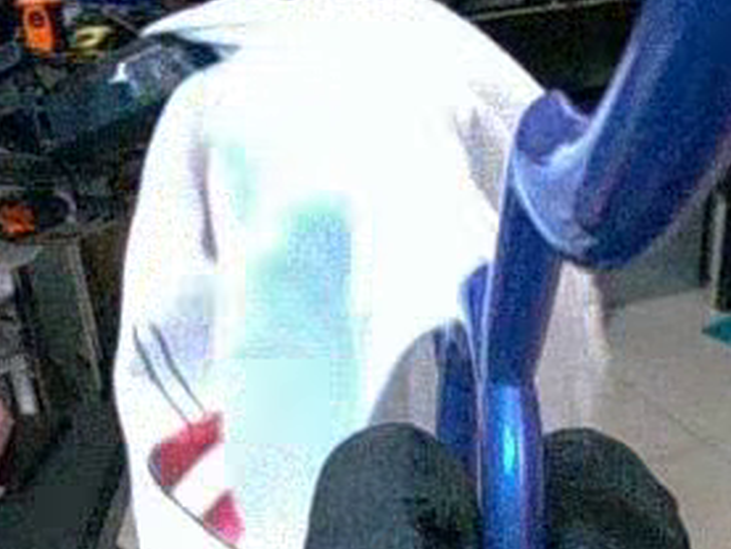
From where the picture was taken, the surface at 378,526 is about 2.8in away.
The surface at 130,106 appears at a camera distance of 14.0in.
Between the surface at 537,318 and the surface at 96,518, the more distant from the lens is the surface at 96,518.
